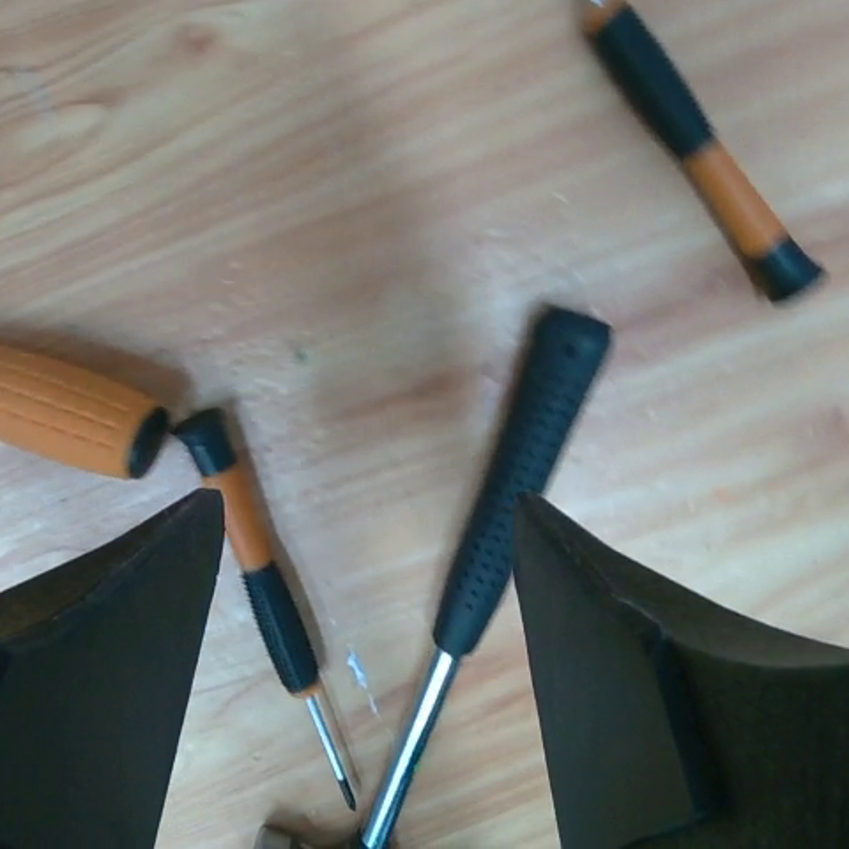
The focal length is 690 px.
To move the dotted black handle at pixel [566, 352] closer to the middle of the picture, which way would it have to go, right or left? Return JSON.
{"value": "left"}
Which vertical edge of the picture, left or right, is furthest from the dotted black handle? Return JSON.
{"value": "left"}
